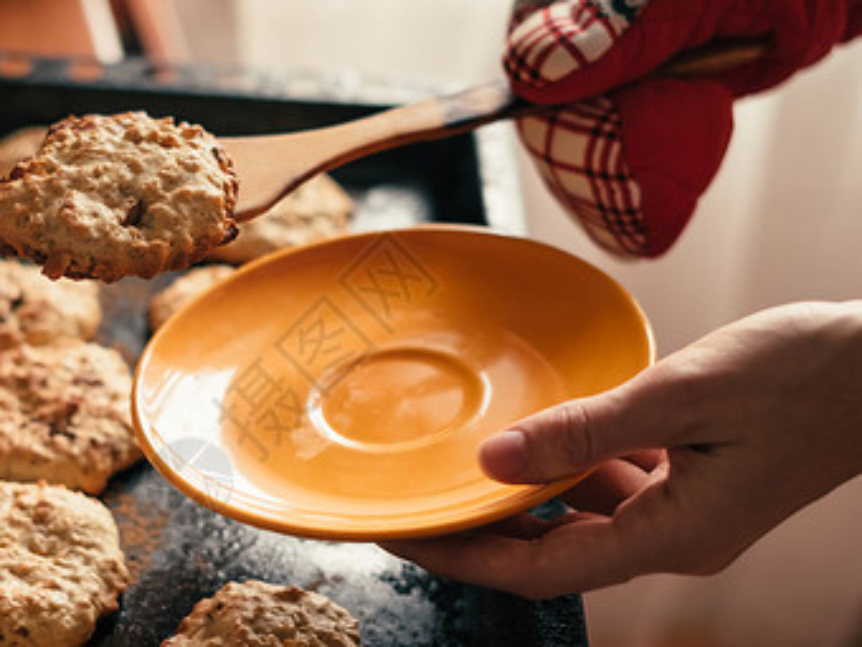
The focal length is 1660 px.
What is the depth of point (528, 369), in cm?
52.3
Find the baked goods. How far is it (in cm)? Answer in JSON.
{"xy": [117, 199], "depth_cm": 47.4}
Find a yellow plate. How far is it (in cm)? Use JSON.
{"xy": [376, 379], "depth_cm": 53.1}
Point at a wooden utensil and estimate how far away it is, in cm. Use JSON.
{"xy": [411, 123], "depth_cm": 52.4}
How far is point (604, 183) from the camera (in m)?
0.573
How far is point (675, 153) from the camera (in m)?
0.553
